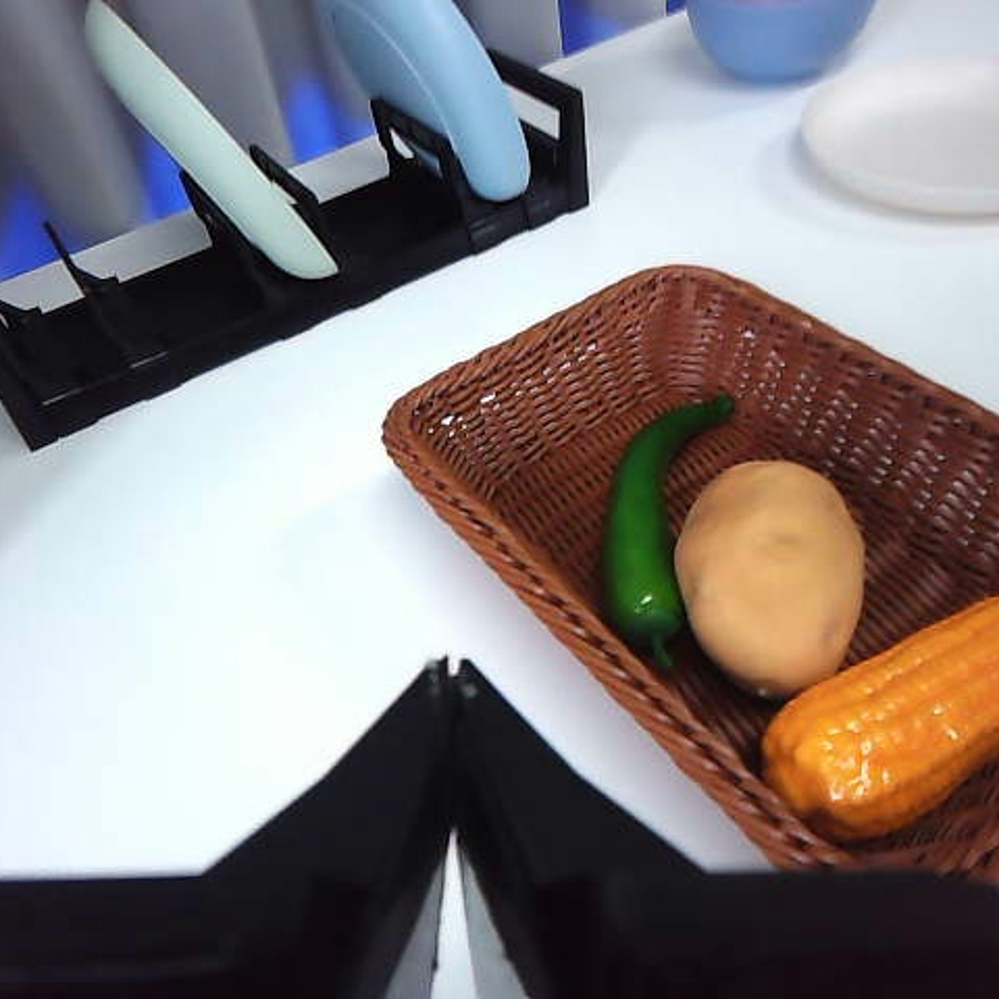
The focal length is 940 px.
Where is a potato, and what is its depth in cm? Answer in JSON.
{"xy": [771, 550], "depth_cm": 33.5}
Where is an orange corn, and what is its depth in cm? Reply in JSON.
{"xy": [877, 744], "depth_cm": 29.4}
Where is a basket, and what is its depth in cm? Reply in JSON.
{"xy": [968, 508], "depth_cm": 38.4}
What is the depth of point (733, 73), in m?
0.76
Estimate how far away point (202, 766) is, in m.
0.39
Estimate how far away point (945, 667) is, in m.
0.31
